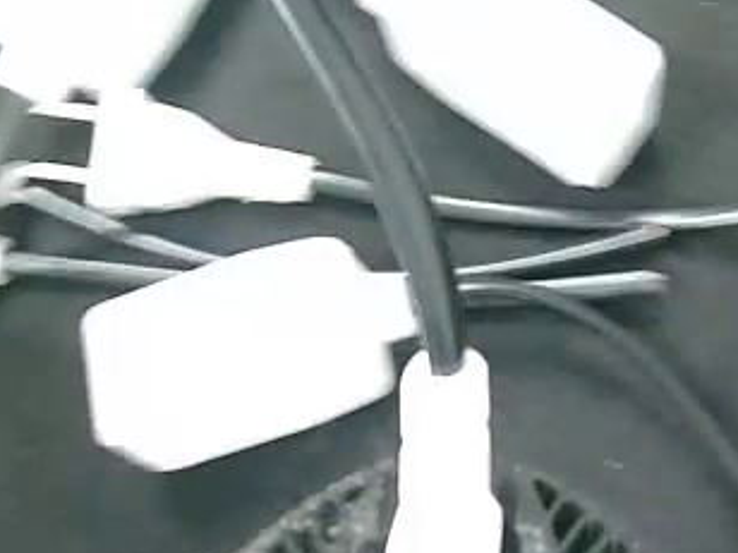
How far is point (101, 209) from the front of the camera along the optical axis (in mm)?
222

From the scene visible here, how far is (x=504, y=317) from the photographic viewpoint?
21.1 centimetres

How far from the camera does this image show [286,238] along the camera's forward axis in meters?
0.221

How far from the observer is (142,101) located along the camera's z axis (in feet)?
0.735

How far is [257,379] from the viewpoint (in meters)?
0.195

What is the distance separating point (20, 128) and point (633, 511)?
140mm

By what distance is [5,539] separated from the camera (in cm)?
21.8

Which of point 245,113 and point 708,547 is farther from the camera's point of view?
point 245,113

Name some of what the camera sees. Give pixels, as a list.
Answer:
- cord (348, 89)

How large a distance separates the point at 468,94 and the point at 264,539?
0.117m

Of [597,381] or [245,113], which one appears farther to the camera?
[245,113]

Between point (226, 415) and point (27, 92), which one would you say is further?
point (27, 92)

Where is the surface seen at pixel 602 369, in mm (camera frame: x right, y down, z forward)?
(45, 18, 205)

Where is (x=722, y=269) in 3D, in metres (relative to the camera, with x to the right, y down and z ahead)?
(0.068, -0.002, 0.205)

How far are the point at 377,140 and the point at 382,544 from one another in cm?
4.3

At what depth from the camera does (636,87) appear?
0.626 ft

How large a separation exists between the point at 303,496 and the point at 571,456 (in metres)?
0.052

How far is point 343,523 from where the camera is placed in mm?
116
